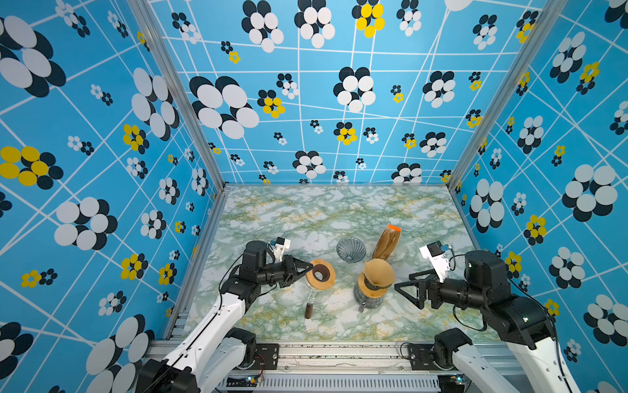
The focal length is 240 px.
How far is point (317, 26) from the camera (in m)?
0.759
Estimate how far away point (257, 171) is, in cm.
121.3
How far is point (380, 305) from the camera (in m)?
0.839
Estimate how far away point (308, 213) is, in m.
1.120
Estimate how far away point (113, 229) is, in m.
0.637
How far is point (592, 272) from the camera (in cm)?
61.5
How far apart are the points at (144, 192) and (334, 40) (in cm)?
77.3
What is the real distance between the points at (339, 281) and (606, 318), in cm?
70.8
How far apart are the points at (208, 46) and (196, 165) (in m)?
0.466
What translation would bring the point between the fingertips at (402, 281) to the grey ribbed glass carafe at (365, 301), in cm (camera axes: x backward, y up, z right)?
-14.4, -11.0, -7.5
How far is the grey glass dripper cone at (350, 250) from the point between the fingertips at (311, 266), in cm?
23.5
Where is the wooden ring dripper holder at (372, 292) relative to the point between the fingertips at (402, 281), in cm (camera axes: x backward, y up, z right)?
-13.5, -7.7, -5.4
